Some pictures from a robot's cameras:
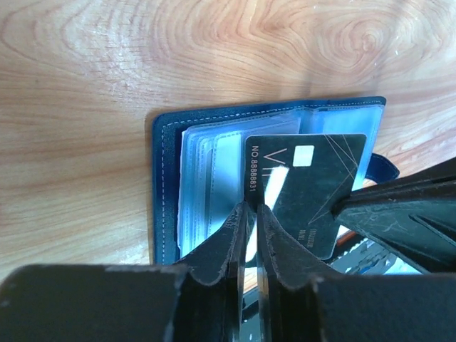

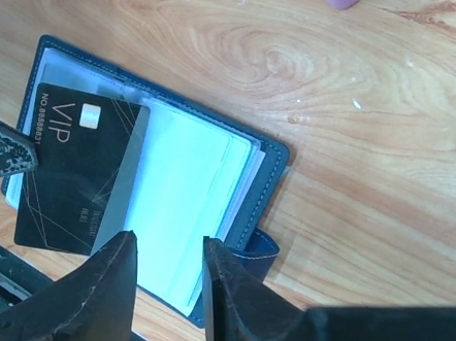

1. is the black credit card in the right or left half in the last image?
left
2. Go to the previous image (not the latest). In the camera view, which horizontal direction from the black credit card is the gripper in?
left
